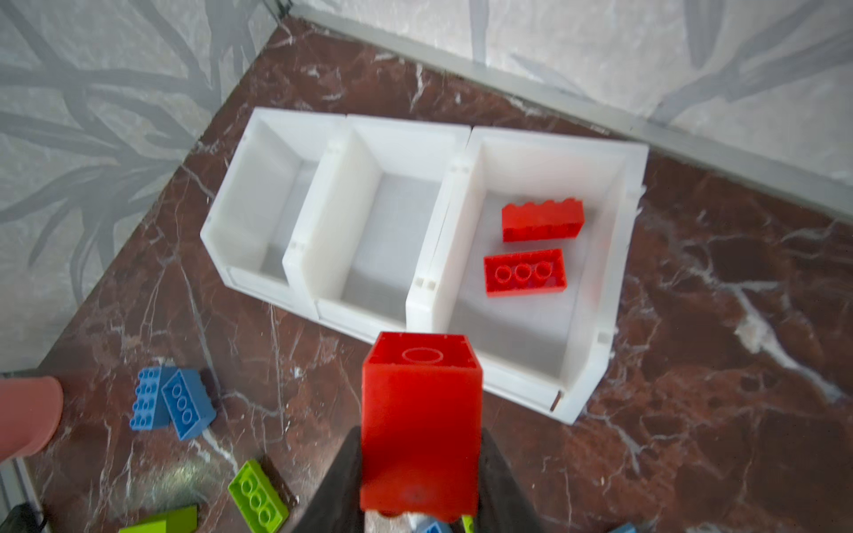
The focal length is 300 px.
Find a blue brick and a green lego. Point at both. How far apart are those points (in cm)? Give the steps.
Blue brick: pixel (185, 395), depth ≈ 33.4 cm
Green lego: pixel (262, 507), depth ≈ 29.1 cm
Difference across the image ≈ 13.8 cm
Depth difference = 33.4 - 29.1 = 4.3 cm
Straight-line distance = √(difference across the image² + depth difference²) = √(13.8² + 4.3²) = 14.5 cm
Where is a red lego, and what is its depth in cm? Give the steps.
Position in the image: (422, 372)
Edge pixels: (362, 425), (481, 429)
Apparent size = √((481 - 362)² + (429 - 425)²) = 119 px
Physical size ≈ 3.1 cm
Depth = focal length · physical size / apparent size = 300 · 3.1 / 119 = 7.8 cm
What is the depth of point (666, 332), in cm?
23.6
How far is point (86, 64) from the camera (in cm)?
39.8
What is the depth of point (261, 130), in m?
0.325
